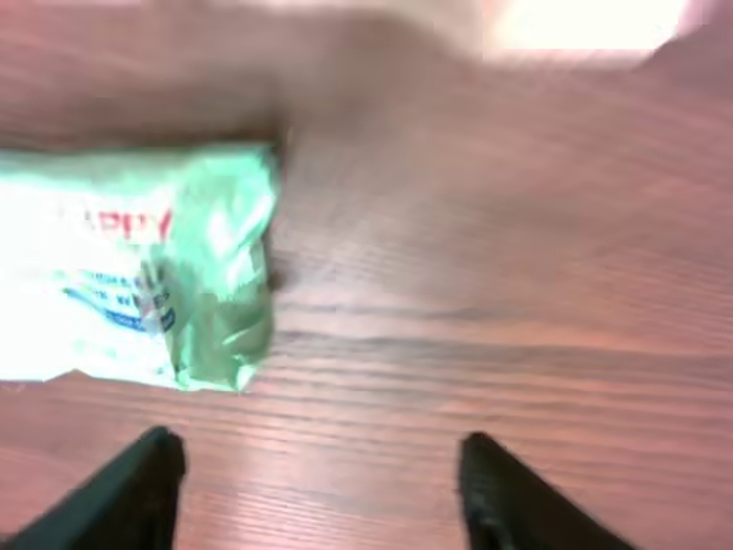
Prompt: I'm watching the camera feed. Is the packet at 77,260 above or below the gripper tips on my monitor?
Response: above

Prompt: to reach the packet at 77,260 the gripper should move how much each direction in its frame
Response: 6.7 cm left, then 2.1 cm up, then 4.6 cm forward

